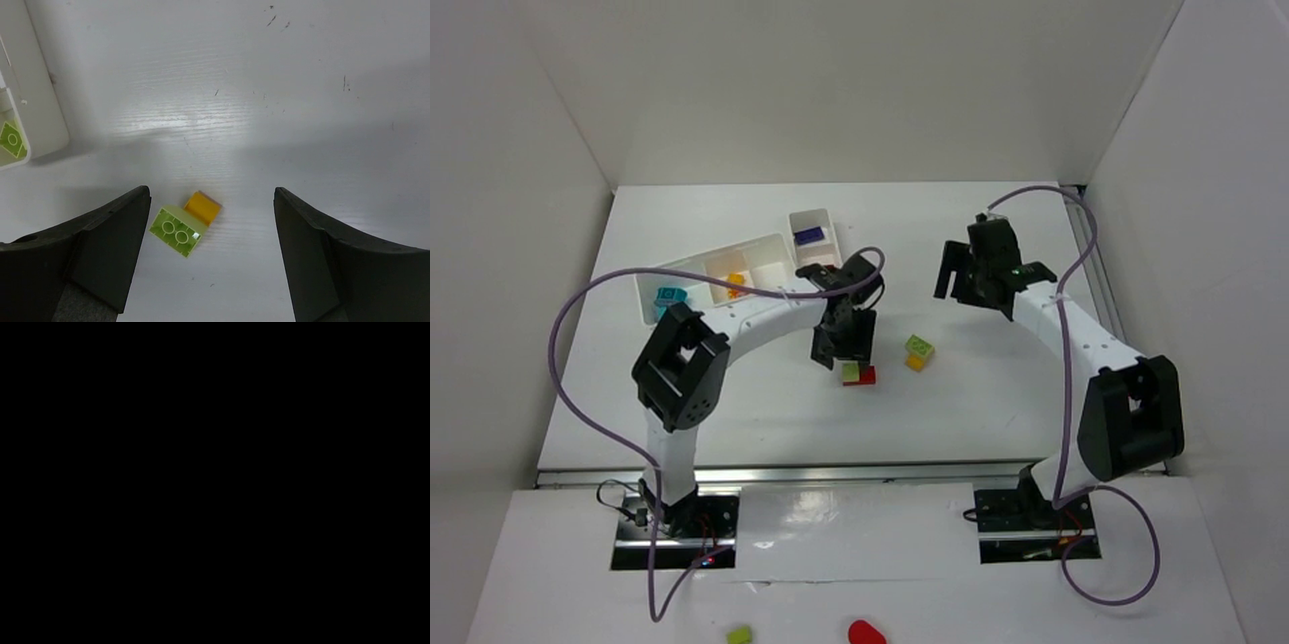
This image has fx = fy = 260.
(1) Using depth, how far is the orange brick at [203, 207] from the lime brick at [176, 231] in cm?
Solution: 3.5
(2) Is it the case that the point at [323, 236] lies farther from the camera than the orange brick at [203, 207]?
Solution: nope
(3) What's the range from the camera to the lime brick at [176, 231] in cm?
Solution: 25.2
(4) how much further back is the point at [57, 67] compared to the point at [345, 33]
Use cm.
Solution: 7.2
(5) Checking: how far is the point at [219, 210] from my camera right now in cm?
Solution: 27.9
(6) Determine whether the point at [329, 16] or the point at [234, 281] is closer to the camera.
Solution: point at [329, 16]
